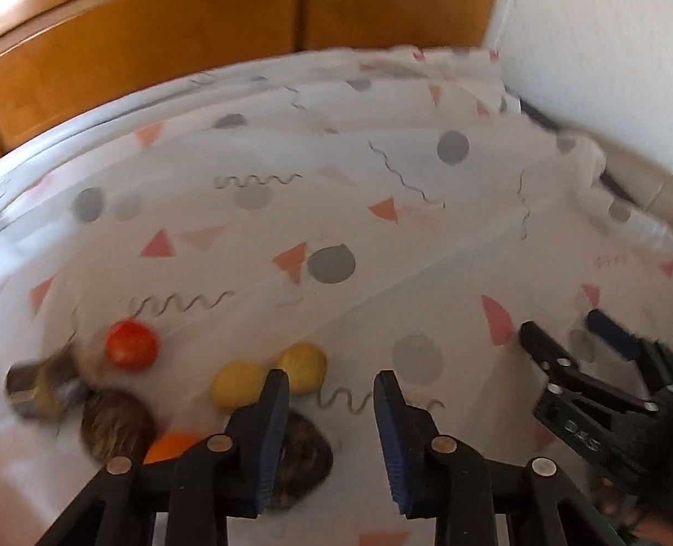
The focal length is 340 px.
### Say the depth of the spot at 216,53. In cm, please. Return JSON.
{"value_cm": 31.5}

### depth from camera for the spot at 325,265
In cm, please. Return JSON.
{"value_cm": 21.5}

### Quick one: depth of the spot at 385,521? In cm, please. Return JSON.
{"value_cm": 13.0}

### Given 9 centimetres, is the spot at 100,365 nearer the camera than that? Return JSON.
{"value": false}

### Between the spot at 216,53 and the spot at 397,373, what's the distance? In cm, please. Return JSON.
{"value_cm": 38.1}

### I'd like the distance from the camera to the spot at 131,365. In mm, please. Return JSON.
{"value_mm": 149}

